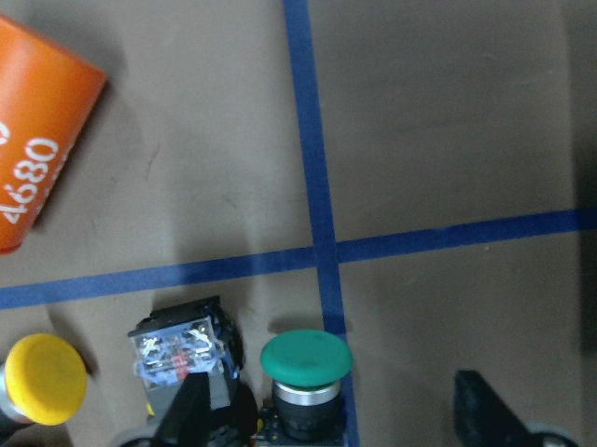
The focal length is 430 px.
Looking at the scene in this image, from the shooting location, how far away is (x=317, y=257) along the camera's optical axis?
7.70 inches

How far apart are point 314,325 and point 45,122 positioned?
0.137 m

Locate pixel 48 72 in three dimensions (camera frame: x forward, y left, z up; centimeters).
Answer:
(14.5, 8.6, 5.1)

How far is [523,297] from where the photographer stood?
0.198m

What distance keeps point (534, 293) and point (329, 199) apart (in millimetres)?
104

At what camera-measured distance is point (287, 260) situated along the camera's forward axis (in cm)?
19.6

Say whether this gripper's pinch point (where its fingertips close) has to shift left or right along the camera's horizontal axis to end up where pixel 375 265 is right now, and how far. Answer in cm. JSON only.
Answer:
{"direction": "right", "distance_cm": 2.1}

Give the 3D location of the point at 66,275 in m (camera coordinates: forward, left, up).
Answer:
(0.195, 0.107, -0.024)

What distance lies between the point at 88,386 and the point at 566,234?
23.2cm

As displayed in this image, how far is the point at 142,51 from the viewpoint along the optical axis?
7.10 inches

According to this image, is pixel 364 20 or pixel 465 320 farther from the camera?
pixel 465 320

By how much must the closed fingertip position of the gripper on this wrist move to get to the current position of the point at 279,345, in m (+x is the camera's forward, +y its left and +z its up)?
(0.026, 0.022, 0.006)

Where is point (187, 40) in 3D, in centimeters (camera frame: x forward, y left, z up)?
(18.0, 4.8, 7.6)

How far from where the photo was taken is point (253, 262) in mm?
195

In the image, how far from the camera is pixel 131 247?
19.3 cm

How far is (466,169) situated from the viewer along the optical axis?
189 mm

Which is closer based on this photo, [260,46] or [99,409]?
[260,46]

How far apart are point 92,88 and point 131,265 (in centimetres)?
7.7

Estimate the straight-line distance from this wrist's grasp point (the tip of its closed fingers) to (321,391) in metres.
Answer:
0.021

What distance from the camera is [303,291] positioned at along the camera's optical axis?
0.199 metres

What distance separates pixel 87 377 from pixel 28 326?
0.120 ft

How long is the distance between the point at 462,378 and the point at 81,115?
6.52 inches

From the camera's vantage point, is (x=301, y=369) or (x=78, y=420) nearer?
(x=301, y=369)

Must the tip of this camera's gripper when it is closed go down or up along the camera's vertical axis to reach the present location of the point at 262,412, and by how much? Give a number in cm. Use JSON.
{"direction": "down", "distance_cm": 3.0}

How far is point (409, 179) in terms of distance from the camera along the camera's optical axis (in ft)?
0.624
